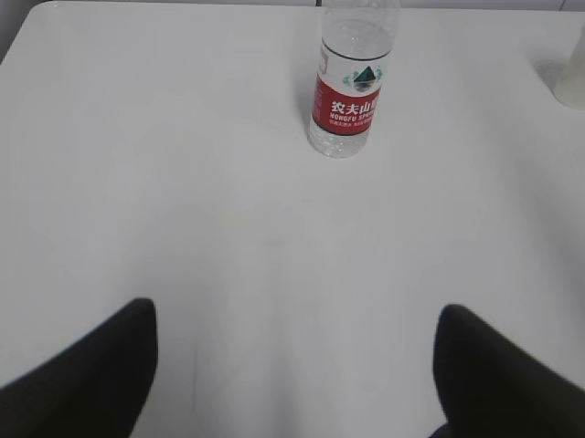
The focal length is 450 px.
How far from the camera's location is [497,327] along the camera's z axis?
1.179 ft

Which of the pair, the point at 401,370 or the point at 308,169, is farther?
the point at 308,169

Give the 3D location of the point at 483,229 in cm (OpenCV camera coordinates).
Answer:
(17.8, 2.4, 42.1)

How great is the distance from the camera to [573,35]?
2.153 ft

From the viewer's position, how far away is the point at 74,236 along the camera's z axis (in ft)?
1.278

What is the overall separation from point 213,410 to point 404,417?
131 mm

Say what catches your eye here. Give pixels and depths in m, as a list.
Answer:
- bottle (352, 81): 0.398 m

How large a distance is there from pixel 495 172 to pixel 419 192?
9.2cm

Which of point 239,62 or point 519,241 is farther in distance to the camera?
point 239,62

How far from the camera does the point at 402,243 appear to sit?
40.6 centimetres

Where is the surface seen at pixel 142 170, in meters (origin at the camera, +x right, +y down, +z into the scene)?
(-0.148, -0.033, 0.443)

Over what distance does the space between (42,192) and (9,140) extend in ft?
0.283

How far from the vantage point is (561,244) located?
0.415 metres

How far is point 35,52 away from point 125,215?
29.6cm

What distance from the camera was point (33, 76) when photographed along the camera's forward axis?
52.6 cm

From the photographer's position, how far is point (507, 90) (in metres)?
0.561

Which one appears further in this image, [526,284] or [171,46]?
[171,46]

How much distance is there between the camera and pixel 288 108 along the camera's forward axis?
0.518m
